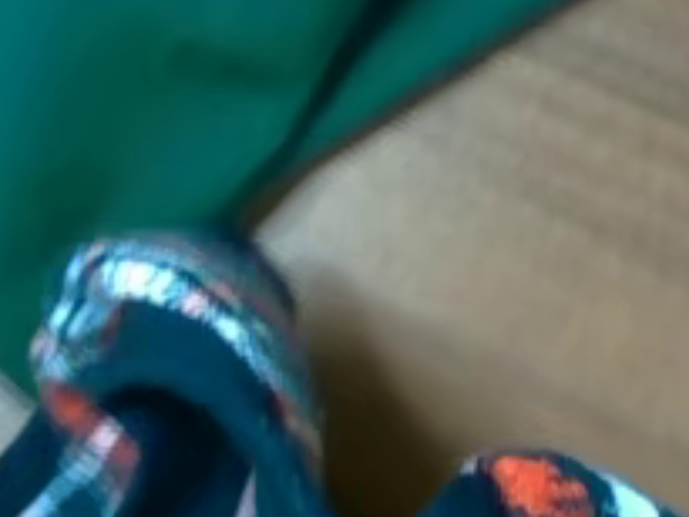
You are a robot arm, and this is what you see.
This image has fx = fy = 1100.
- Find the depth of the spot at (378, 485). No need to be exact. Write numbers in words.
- Thirty-two centimetres.
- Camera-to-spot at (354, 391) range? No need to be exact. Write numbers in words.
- Thirty-two centimetres.
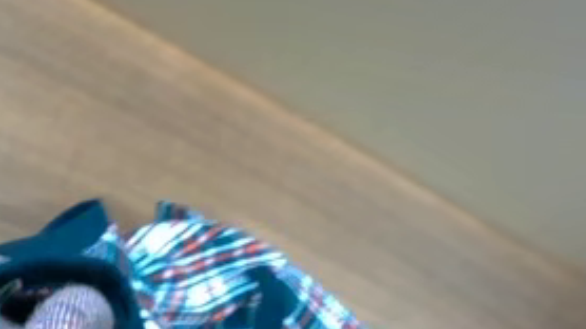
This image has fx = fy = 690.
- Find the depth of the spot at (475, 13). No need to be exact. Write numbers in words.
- Fifty-eight centimetres.
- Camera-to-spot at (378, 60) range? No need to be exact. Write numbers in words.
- Sixty-three centimetres.
